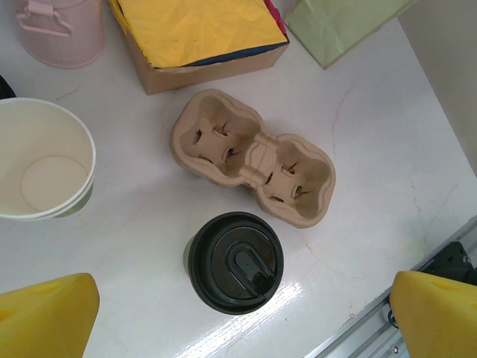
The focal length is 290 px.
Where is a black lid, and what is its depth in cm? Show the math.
Pixel: (235, 253)
Edges: (217, 217), (254, 309)
Apparent span = √((254 − 217)² + (309 − 217)²) = 99 px
Actual span ≈ 8.4 cm
Depth = focal length × actual span ÷ apparent span = 290 × 8.4 ÷ 99 = 24.6 cm
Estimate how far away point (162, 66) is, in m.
0.338
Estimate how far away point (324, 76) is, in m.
0.498
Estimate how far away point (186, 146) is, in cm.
35.7
